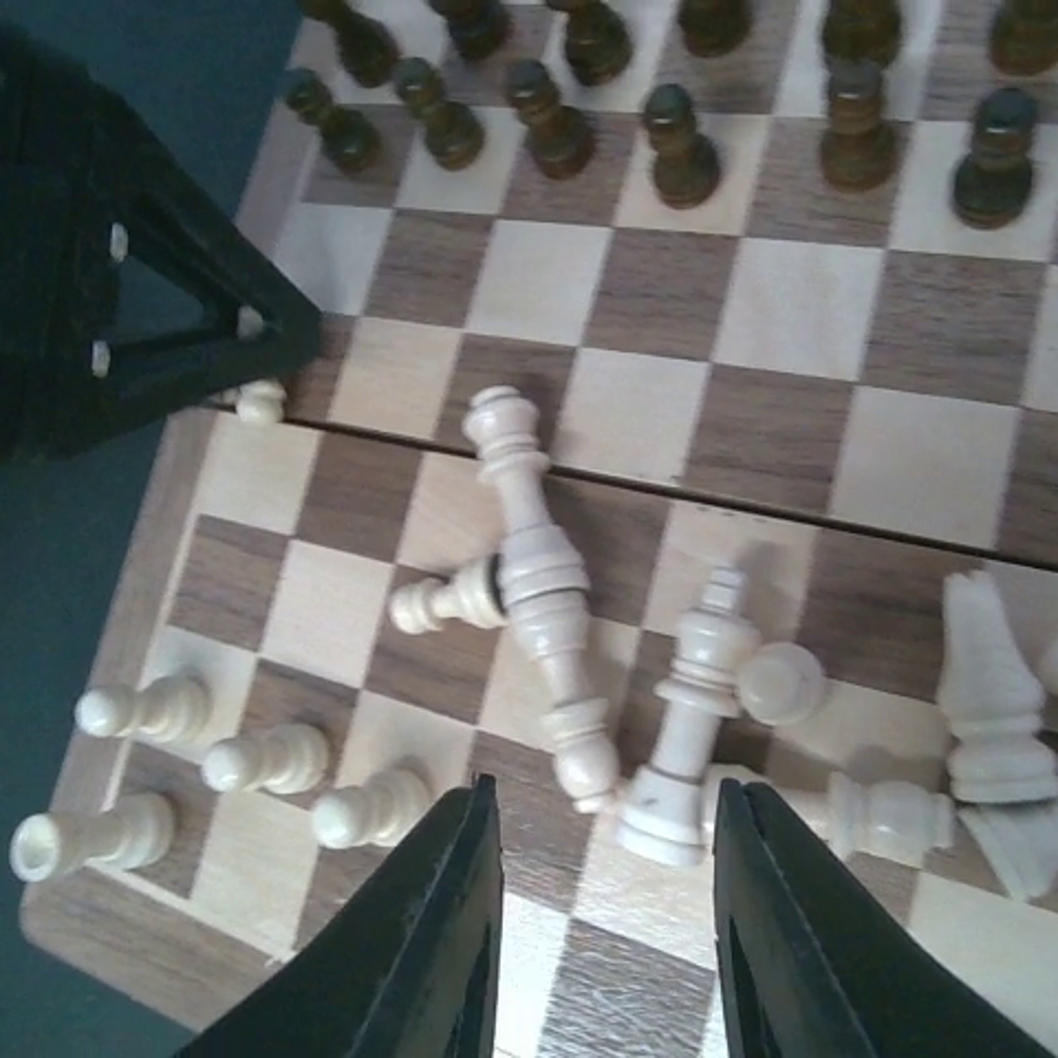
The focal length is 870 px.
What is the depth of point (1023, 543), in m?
0.158
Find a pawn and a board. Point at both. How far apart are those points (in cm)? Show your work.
Pawn: pixel (990, 177), depth ~ 16.0 cm
Board: pixel (1054, 391), depth ~ 16.1 cm
Offset in the image plane ~ 4.2 cm
Depth offset = 16.1 - 16.0 = 0.1 cm
Distance = sqrt(offset in the image plane**2 + depth offset**2) = sqrt(4.2**2 + 0.1**2) = 4.2 cm
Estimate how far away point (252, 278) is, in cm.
18.8
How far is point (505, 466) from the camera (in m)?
0.180
